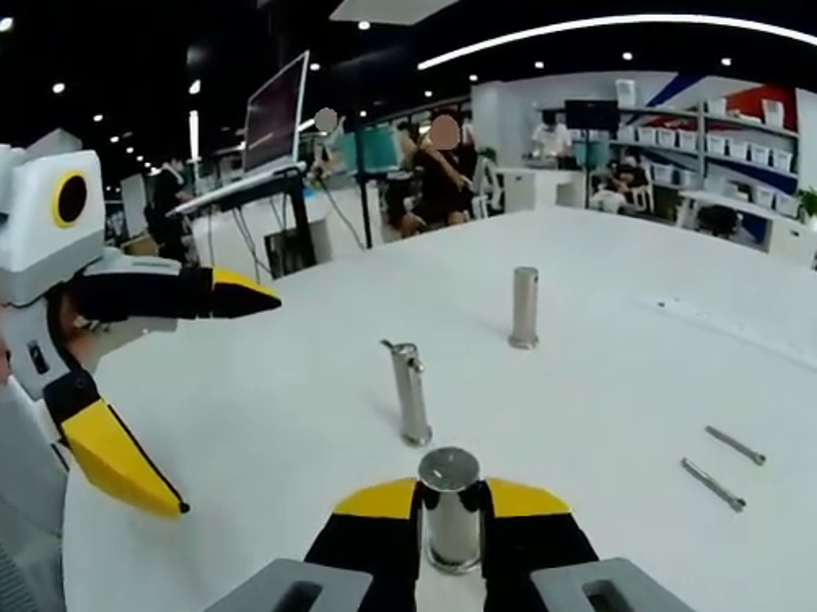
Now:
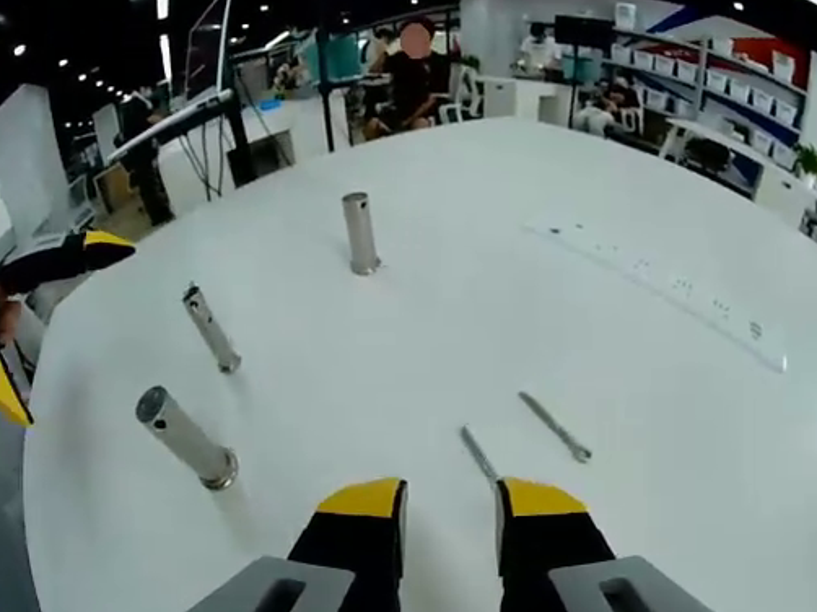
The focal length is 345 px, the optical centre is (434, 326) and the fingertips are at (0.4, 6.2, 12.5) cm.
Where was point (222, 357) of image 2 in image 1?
[414, 427]
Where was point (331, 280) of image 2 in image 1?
[495, 353]
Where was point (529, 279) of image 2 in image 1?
[663, 345]
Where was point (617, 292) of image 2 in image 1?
[724, 347]
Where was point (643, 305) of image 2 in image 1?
[745, 354]
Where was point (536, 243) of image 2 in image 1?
[651, 316]
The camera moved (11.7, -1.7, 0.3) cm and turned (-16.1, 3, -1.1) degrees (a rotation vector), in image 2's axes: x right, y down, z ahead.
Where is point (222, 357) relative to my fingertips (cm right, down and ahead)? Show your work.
Same point in image 1: (414, 427)
Lens distortion: too large to triangulate
Estimated depth ~ 19.3 cm
Right of the camera ~ -13.8 cm
Down from the camera ~ 2.0 cm
From the fingertips = (right, down, depth) - fingertips = (-13.8, 2.0, 19.3) - (0.4, 6.2, 12.5) = (-14.2, -4.2, 6.8) cm
Would the fingertips close on that exact spot? no
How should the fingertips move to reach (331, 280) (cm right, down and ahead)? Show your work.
Same point in image 1: (495, 353)
Lens distortion: small
With the camera's turn undone = (495, 353) rotated by (16.1, -3, 1.1) degrees = (478, 256)
Parallax in x = 478 - 331 = 147 px
Pixels from centre = 478 - 434 = 44 px
Depth = (focal length * move right - pixels from centre * move ahead) / parallax = (345 * 11.7 - 44 * 0.3) / 147 = (4036.5 - 13.2) / 147 = 4023.3 / 147 = 27.4 cm
Right of the camera ~ -8.5 cm
Down from the camera ~ -3.8 cm
From the fingertips = (right, down, depth) - fingertips = (-8.5, -3.8, 27.4) - (0.4, 6.2, 12.5) = (-8.9, -10.0, 14.9) cm
Would the fingertips close on that exact spot? no
